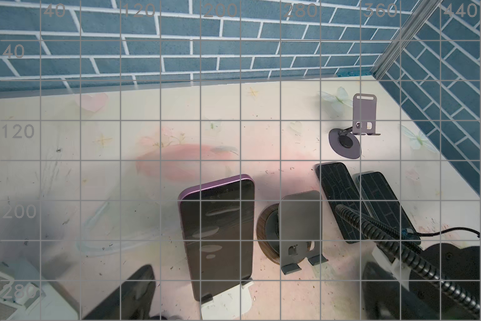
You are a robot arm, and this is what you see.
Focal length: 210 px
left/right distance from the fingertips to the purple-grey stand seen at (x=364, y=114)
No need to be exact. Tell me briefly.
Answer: 22 centimeters to the right, approximately.
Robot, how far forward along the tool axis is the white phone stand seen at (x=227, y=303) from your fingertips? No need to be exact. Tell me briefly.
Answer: I'd say 10 centimeters.
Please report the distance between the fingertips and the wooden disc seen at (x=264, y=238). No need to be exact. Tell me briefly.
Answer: Around 25 centimeters, I'd say.
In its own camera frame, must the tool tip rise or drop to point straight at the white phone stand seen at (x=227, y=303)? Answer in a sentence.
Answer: Shift down, then it points at the white phone stand seen at (x=227, y=303).
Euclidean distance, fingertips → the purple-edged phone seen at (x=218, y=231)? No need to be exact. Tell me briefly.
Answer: 12 centimeters from the fingertips.
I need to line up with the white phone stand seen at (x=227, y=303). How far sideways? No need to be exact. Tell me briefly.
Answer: From here, 4 centimeters to the left.
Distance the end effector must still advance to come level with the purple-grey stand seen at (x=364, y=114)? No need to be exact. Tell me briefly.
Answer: Roughly 36 centimeters.
